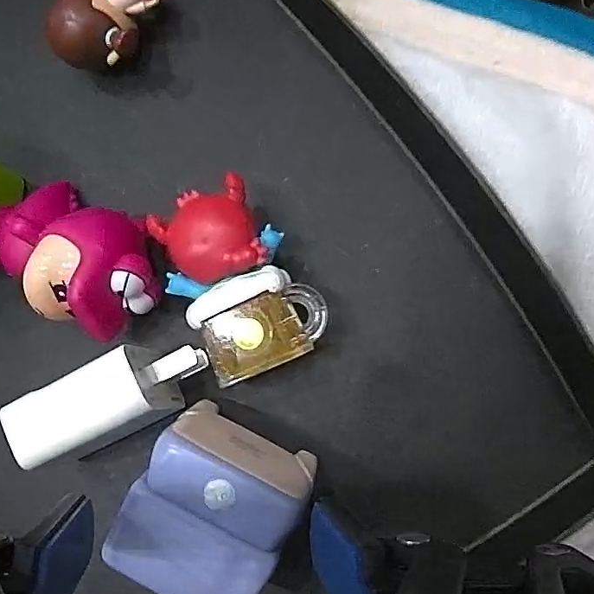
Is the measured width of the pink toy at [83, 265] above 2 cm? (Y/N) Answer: Y
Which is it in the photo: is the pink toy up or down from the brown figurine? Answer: down
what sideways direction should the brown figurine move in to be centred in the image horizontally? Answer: right
